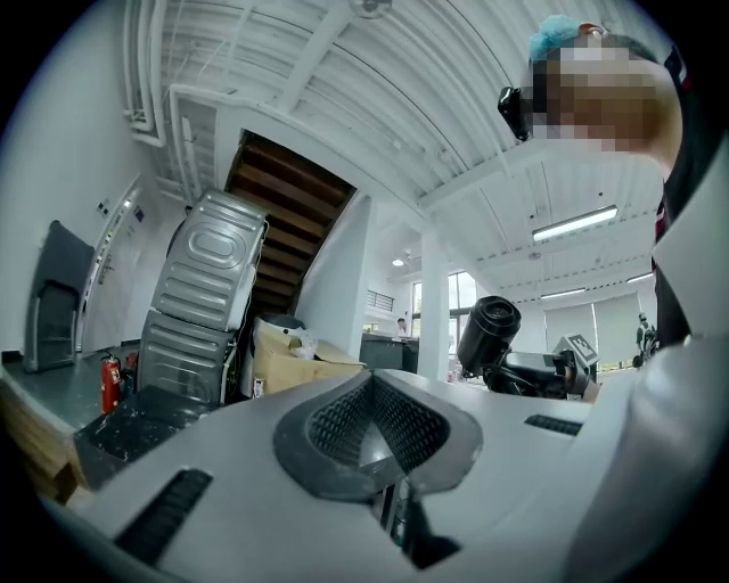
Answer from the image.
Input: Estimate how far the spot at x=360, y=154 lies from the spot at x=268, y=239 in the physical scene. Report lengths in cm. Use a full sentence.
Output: The 3D distance between the spot at x=268, y=239 and the spot at x=360, y=154 comes to 146.1 centimetres.
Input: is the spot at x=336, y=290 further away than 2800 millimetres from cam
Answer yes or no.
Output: no
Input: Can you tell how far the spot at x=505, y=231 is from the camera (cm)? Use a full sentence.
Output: The spot at x=505, y=231 has a depth from the camera of 212.5 centimetres.
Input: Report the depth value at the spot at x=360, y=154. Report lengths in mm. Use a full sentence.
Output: The camera sees the spot at x=360, y=154 at a depth of 1355 millimetres.
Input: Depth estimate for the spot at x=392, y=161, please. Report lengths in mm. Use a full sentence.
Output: From the viewpoint of this photo, the spot at x=392, y=161 is 1517 millimetres away.
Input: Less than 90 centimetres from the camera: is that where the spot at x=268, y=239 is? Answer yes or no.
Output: no
